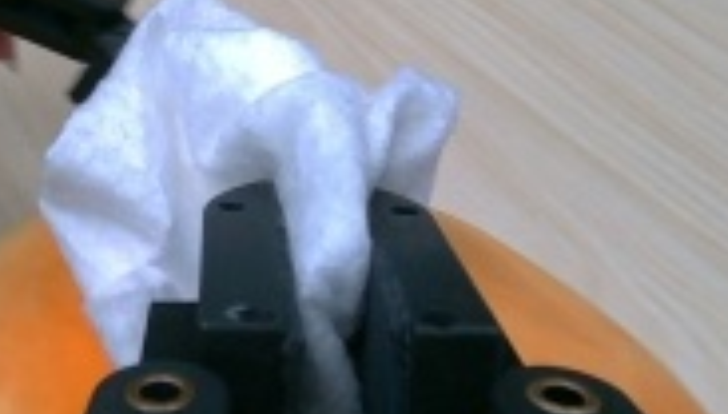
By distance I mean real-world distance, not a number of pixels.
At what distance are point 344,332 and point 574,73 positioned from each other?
236 mm

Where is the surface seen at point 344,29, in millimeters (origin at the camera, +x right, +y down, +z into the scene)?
(-8, -63, 311)

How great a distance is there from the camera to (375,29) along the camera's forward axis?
313 mm

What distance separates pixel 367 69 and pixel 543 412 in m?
0.238

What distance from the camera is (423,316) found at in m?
0.074

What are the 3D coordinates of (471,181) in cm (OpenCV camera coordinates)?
(3.1, -0.8, 27.0)

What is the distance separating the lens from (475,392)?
0.074 m

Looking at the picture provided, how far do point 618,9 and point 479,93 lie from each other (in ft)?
0.237

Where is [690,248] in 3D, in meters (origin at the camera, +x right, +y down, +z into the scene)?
(0.090, 0.012, 0.261)

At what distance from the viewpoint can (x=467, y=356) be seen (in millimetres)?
73

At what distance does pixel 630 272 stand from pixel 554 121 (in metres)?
0.059

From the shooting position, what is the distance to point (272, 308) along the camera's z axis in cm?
7.1

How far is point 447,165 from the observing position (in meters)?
0.273

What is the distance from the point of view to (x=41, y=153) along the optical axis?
0.859 ft

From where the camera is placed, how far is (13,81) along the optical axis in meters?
0.281

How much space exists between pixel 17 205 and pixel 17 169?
0.58 inches

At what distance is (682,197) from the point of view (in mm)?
273
